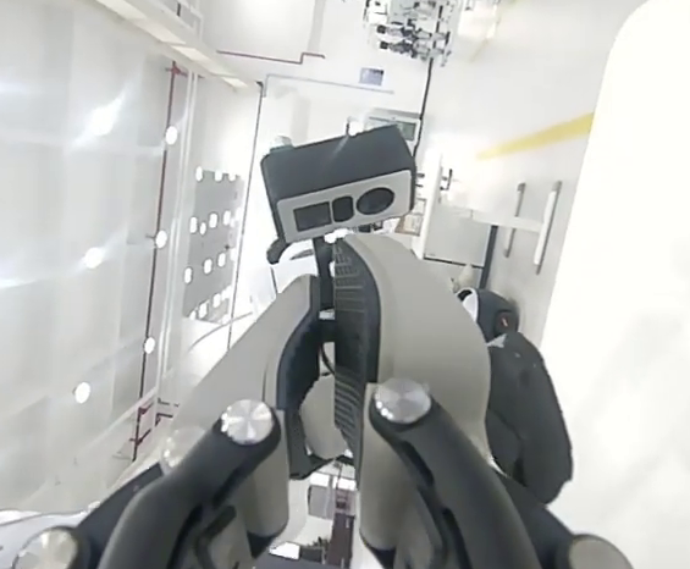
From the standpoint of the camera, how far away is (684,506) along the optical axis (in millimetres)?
360

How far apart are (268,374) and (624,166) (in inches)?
21.31

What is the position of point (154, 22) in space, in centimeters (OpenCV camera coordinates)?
(-238.6, -326.4, 653.3)

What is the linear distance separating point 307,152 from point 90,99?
24.795ft

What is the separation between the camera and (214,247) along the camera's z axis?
7.948 metres

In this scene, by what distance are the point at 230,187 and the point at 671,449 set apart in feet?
25.732

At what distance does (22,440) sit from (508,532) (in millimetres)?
7443

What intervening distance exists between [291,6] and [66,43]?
292.7 cm

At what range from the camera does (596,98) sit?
8.237ft

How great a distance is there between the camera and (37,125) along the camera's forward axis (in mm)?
5865

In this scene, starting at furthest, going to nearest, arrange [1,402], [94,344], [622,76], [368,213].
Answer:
[94,344] → [1,402] → [622,76] → [368,213]

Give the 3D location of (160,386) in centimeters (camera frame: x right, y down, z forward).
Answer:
(-279.2, 151.3, 805.8)

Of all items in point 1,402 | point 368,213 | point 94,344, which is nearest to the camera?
point 368,213

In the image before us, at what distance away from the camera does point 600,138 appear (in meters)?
0.621

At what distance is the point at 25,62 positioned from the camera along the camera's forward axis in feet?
18.557

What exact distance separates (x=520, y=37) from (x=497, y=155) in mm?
929

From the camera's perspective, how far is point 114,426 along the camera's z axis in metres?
7.437

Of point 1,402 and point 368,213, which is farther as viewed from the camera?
point 1,402

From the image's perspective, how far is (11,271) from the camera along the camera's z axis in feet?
19.024

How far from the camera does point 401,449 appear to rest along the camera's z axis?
0.278 ft

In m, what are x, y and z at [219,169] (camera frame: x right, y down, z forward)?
(-1.881, -1.714, 7.900)

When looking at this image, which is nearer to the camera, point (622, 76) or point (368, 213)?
point (368, 213)

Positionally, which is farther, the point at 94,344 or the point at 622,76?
the point at 94,344
